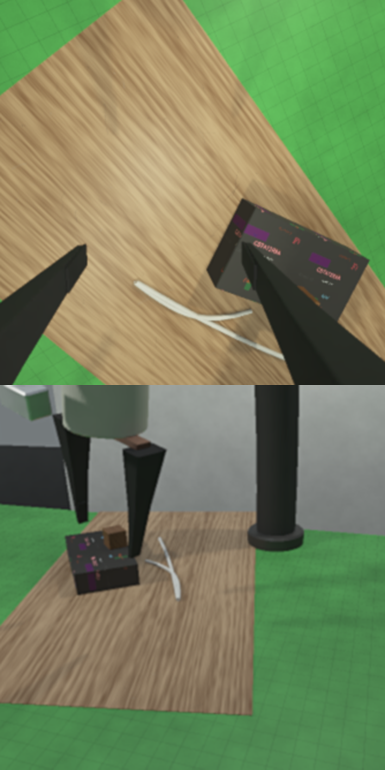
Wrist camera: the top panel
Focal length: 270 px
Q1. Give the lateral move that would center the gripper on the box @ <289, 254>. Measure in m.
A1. 0.116 metres to the right

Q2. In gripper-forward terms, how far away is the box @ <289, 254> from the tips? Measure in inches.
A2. ~3.9 inches

